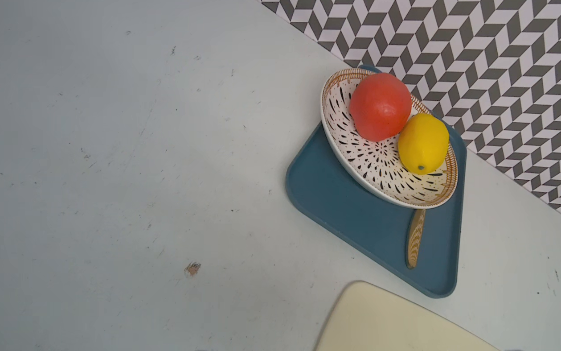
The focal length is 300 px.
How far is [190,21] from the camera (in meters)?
0.402

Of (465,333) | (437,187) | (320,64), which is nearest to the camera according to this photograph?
(465,333)

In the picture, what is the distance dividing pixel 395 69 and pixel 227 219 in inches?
14.26

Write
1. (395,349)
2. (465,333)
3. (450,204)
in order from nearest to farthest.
(395,349)
(465,333)
(450,204)

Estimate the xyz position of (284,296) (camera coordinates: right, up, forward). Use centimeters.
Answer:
(0.6, -9.8, 26.0)

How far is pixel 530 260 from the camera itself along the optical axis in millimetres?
424

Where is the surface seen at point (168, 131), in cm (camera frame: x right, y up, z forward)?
(-10.2, 3.8, 30.3)

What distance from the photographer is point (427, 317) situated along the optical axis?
29.8 centimetres

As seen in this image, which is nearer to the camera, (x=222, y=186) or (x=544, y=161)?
(x=222, y=186)

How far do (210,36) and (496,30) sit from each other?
1.292 ft

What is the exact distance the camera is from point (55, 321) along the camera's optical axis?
8.07 inches

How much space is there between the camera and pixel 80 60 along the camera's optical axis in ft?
1.020

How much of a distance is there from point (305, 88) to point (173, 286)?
0.294 meters

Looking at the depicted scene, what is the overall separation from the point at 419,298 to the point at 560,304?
0.952 feet

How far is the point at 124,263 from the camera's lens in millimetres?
232

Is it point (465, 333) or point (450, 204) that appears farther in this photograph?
point (450, 204)

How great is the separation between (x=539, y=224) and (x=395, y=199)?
0.399 m

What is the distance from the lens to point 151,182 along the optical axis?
271 millimetres

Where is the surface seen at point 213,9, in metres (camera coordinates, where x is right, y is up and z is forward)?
(-0.088, 0.216, 0.436)

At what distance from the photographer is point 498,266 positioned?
1.271 ft

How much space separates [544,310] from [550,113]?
0.945ft

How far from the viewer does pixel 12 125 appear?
25.9 centimetres

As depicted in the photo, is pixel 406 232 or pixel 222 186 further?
pixel 406 232
